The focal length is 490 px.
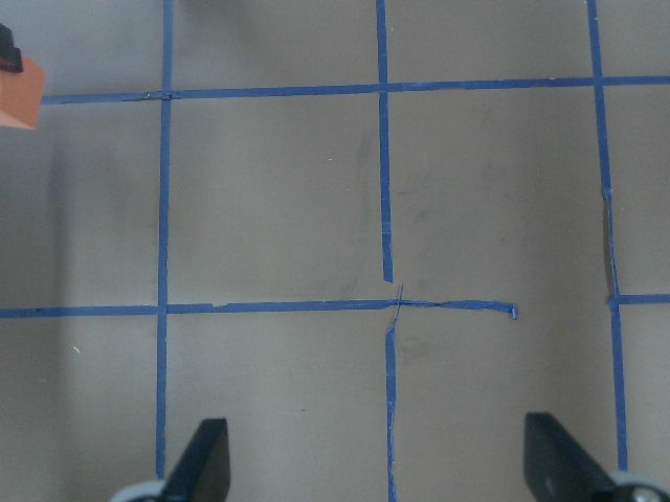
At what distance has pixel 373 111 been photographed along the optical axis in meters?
0.54

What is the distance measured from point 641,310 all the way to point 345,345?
31.4cm

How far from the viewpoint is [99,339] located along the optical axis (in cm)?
52.5

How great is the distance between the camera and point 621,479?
49.6 cm

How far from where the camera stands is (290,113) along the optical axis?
53.9 centimetres

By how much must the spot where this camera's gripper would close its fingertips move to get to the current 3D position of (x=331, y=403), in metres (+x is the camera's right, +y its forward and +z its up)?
(-0.018, 0.352, -0.101)

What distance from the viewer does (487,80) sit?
0.54m

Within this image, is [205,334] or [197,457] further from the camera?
[205,334]

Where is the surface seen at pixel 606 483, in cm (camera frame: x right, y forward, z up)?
(6.2, 11.0, -5.3)

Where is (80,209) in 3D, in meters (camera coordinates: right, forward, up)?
(-0.284, 0.537, 0.048)

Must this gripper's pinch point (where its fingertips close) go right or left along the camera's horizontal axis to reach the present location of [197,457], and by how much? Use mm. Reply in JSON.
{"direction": "left", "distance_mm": 47}

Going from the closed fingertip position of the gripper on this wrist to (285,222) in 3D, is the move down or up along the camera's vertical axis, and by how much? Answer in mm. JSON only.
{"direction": "up", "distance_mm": 91}

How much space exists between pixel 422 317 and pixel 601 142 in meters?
0.27

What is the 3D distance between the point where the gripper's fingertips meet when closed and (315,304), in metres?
0.36

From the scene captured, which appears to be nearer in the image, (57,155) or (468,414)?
(468,414)

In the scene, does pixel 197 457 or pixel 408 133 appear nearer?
pixel 197 457

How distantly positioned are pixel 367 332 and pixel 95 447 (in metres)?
0.31

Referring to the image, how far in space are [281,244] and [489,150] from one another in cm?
24.9

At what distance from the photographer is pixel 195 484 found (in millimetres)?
113

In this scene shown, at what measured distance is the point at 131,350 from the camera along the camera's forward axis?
523 millimetres

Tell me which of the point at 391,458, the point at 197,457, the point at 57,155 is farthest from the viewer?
the point at 57,155

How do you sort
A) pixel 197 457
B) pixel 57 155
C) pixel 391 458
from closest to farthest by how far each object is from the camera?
1. pixel 197 457
2. pixel 391 458
3. pixel 57 155

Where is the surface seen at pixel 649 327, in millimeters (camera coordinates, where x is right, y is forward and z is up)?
(329, 510, -79)

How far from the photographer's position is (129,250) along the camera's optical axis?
0.53m

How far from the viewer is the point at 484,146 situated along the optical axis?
20.87 inches

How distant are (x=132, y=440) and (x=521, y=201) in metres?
0.49

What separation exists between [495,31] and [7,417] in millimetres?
680
